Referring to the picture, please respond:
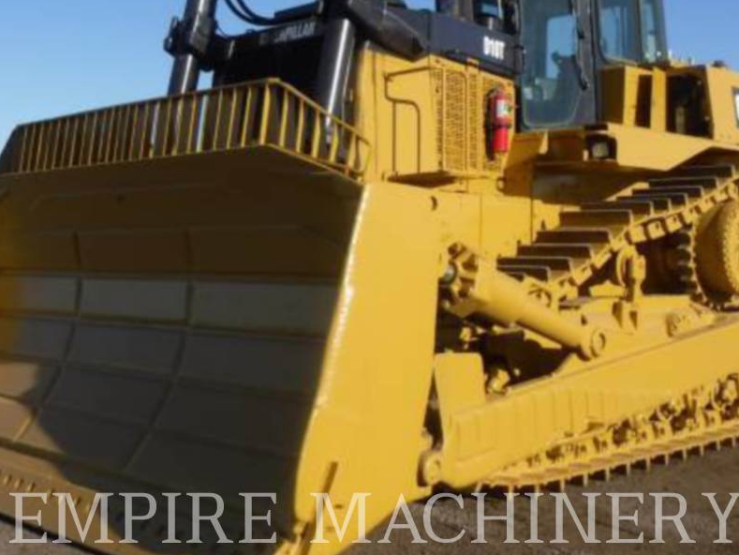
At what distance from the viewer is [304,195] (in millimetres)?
4254

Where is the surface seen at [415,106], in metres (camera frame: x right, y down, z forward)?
(0.27, -1.02, 5.82)

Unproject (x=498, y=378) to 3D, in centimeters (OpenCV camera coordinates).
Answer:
(72, 56, 548)

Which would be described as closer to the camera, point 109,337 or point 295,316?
point 295,316

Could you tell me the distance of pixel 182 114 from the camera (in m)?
4.52

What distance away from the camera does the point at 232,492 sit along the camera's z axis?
4236 millimetres

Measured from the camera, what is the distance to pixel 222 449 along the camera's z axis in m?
4.44

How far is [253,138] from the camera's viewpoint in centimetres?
450

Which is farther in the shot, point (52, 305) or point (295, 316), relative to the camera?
point (52, 305)

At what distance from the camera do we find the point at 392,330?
4.06 metres

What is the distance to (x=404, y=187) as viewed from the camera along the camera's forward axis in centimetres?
417

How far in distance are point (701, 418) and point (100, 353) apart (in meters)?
4.11

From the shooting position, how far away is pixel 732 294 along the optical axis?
23.4ft

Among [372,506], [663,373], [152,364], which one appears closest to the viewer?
[372,506]

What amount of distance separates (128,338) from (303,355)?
4.43 ft

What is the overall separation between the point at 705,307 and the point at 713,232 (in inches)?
20.8

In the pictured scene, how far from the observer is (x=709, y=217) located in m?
6.98

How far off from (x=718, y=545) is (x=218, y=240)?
285 centimetres

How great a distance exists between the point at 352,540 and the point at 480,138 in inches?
120

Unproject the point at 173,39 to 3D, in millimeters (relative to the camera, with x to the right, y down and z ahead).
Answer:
(-1377, -1671, 6819)

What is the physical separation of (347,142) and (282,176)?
1.25 feet

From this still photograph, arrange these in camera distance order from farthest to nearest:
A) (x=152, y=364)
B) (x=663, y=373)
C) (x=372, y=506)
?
(x=663, y=373) → (x=152, y=364) → (x=372, y=506)

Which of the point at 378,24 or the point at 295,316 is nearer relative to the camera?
the point at 295,316
